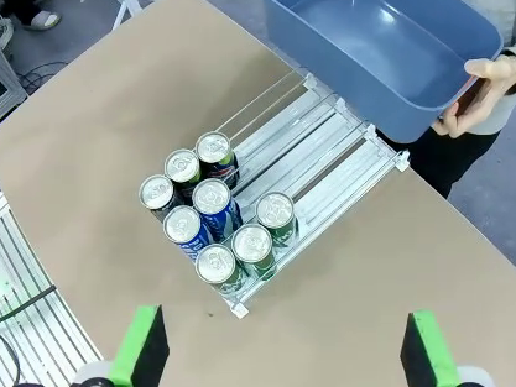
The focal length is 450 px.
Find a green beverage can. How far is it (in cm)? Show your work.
Pixel: (251, 242)
Opposite edges: (234, 255), (273, 249)
Size in the image = √((273 - 234)² + (255 - 249)²) = 39 px
Real size ≈ 5.0 cm
Depth = focal length · real size / size in the image = 450 · 5.0 / 39 = 57.7 cm
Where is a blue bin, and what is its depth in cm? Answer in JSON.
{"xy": [361, 17], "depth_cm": 60.6}
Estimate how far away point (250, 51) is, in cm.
85.6
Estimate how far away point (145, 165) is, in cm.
77.9
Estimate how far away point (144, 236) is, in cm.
72.9
